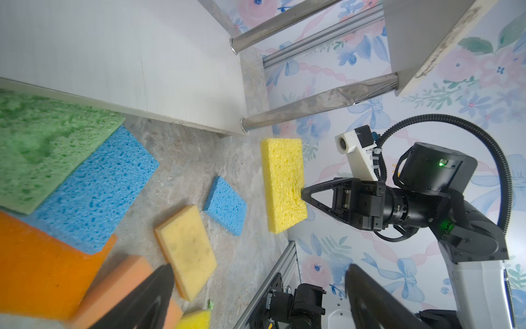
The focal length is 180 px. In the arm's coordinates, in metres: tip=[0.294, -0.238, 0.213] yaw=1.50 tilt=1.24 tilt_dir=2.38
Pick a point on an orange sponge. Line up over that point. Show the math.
Orange sponge: pixel (48, 273)
Going straight down, the gripper lands at: (88, 261)
Gap right in the picture ≈ -0.025 m
Gap up in the picture ≈ -0.006 m
Picture right, in the arm's axes = (cos(yaw), sin(yaw)) = (cos(1.50), sin(1.50)) = (0.071, 0.997)
Picture up, in the arm's axes = (-sin(yaw), cos(yaw)) = (-0.997, 0.071)
Move = gap right · picture right + gap up · picture up = -0.025 · (0.071, 0.997) + (-0.006) · (-0.997, 0.071) = (0.004, -0.025) m
Goal = tip + move = (0.294, -0.238) + (0.004, -0.025) = (0.298, -0.263) m
Distance to move = √(0.004² + (-0.025)²) = 0.025 m
Lined up before the move (within 0.02 m)? 0.025 ≥ 0.02, so no
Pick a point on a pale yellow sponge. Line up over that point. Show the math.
Pale yellow sponge: pixel (282, 155)
Going straight down, the gripper lands at: (88, 261)
Gap right in the picture ≈ 0.137 m
Gap up in the picture ≈ 0.123 m
Picture right, in the arm's axes = (cos(yaw), sin(yaw)) = (cos(1.50), sin(1.50)) = (0.071, 0.997)
Picture up, in the arm's axes = (-sin(yaw), cos(yaw)) = (-0.997, 0.071)
Move = gap right · picture right + gap up · picture up = 0.137 · (0.071, 0.997) + 0.123 · (-0.997, 0.071) = (-0.113, 0.145) m
Goal = tip + move = (0.294, -0.238) + (-0.113, 0.145) = (0.181, -0.093) m
Distance to move = √((-0.113)² + 0.145²) = 0.184 m
Lined up before the move (within 0.02 m)? 0.184 ≥ 0.02, so no
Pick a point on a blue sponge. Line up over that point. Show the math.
Blue sponge: pixel (225, 207)
Going straight down, the gripper lands at: (88, 261)
Gap right in the picture ≈ 0.213 m
Gap up in the picture ≈ 0.078 m
Picture right, in the arm's axes = (cos(yaw), sin(yaw)) = (cos(1.50), sin(1.50)) = (0.071, 0.997)
Picture up, in the arm's axes = (-sin(yaw), cos(yaw)) = (-0.997, 0.071)
Move = gap right · picture right + gap up · picture up = 0.213 · (0.071, 0.997) + 0.078 · (-0.997, 0.071) = (-0.063, 0.218) m
Goal = tip + move = (0.294, -0.238) + (-0.063, 0.218) = (0.231, -0.020) m
Distance to move = √((-0.063)² + 0.218²) = 0.227 m
Lined up before the move (within 0.02 m)? 0.227 ≥ 0.02, so no
